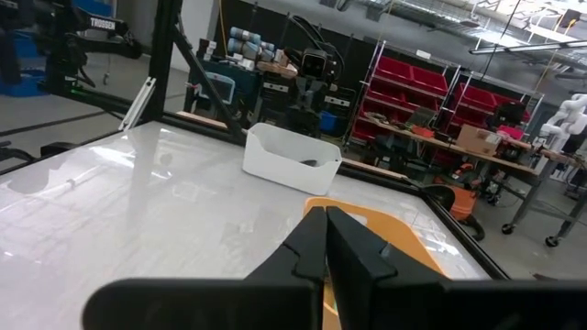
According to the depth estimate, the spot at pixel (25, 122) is 8.0 ft from the camera.
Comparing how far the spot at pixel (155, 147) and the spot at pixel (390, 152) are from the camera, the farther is the spot at pixel (390, 152).
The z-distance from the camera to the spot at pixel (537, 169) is 9.8 ft.
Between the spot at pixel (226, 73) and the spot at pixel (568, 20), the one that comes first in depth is the spot at pixel (226, 73).
